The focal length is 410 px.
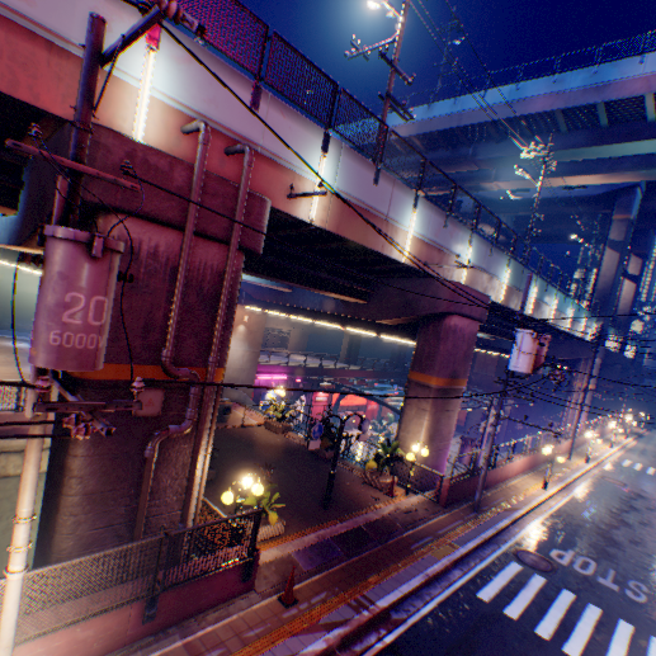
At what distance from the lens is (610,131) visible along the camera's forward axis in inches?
1234

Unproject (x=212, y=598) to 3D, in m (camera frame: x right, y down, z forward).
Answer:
(-2.53, 5.91, 8.55)

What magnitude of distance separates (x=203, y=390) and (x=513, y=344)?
39.7ft

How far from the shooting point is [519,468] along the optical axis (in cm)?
2338

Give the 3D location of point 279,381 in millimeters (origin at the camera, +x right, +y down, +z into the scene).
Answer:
(-4873, 5358, 40120)

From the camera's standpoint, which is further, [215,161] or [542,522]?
[542,522]

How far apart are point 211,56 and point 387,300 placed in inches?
487

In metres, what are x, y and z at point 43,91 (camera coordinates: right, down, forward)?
(-4.87, -4.02, 6.91)

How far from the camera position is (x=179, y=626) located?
311 inches

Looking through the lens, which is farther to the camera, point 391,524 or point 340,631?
point 391,524

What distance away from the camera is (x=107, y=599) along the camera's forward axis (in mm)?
6618

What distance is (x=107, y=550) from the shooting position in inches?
255

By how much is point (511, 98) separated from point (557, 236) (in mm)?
31703

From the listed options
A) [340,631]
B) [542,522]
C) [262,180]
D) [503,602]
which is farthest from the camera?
[542,522]

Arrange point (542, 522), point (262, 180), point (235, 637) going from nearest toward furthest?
point (235, 637) → point (262, 180) → point (542, 522)

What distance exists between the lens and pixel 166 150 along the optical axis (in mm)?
8564

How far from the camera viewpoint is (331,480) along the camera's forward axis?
45.7 ft

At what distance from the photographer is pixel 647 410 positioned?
2508 inches

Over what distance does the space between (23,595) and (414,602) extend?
902 centimetres

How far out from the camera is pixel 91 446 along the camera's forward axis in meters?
7.68

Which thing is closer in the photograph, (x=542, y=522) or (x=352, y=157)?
(x=352, y=157)

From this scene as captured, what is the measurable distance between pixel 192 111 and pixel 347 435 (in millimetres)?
15022

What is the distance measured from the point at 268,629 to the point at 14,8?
12250mm
